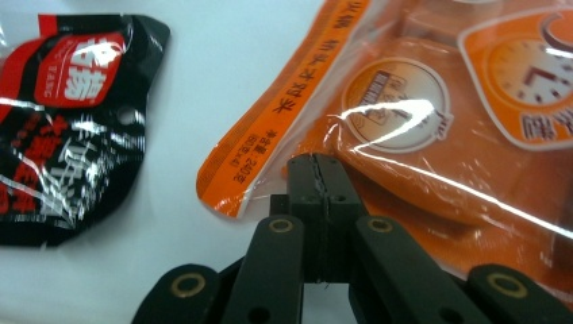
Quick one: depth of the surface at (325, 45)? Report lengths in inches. Looks like 5.0 inches.
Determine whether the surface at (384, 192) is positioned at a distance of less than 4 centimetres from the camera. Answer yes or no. no
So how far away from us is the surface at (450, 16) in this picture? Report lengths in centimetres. That's 11.0 centimetres.
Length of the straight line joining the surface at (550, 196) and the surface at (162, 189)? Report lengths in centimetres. My estimate is 13.3 centimetres.
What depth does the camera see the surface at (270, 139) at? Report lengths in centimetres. About 11.1 centimetres.
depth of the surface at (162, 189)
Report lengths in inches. Roughly 4.8 inches.
